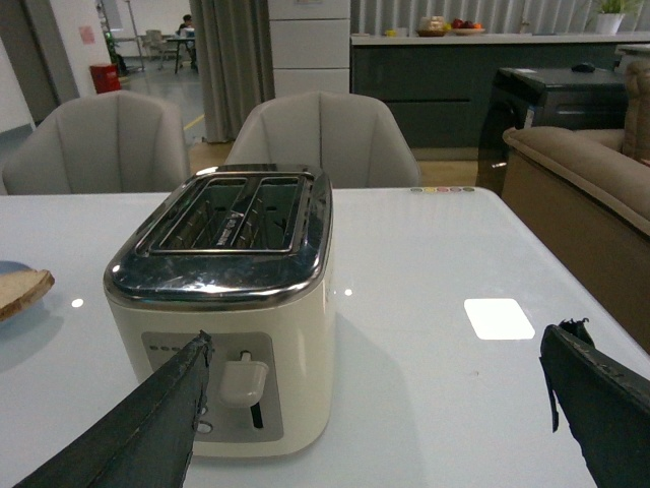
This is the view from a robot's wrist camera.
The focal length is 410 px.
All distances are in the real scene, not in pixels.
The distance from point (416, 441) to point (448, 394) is 6.6 cm.
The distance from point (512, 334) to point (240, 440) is 34.1 cm.
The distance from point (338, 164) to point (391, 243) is 42.6 cm.
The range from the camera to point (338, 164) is 103.5 cm.
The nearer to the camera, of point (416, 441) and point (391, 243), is point (416, 441).
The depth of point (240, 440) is 30.0 cm.
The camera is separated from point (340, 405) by 39.9 cm.
